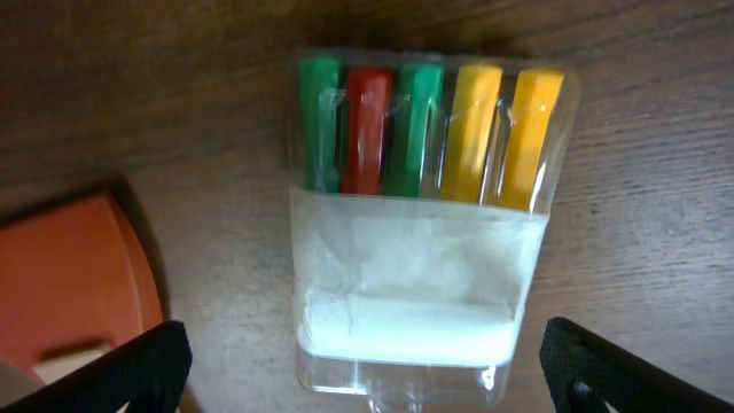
Compute the depth of the spot at pixel (40, 305) in camera coordinates. In cm, please. Just the number. Answer: 14.6
How far off is the spot at pixel (579, 231) from the spot at pixel (223, 141)? In cm, please. Just the number. Answer: 12.0
Using depth, how far is the spot at pixel (255, 185) from the spot at pixel (364, 312)? In cm, please. Just the number. Answer: 5.6
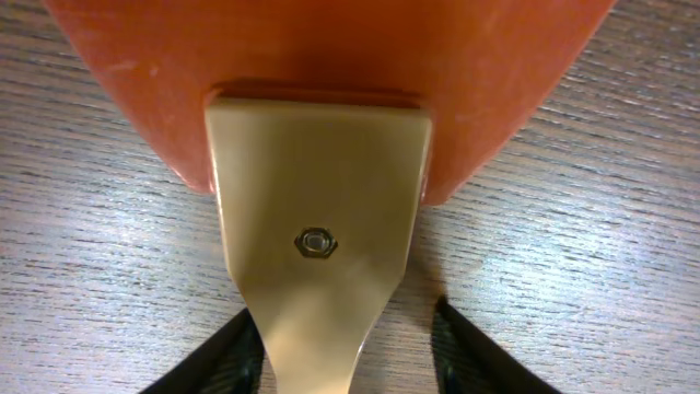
Compute the depth of the spot at pixel (135, 212) in camera coordinates. In cm, please. Just the number. Answer: 7.8
How far off is the spot at pixel (512, 149) from the spot at pixel (163, 252)? In cm, please. Just the number. Answer: 8.1
Using depth, how far is the spot at pixel (135, 212) from the spot at pixel (511, 311)? In cm, please. Just the number. Answer: 9.5
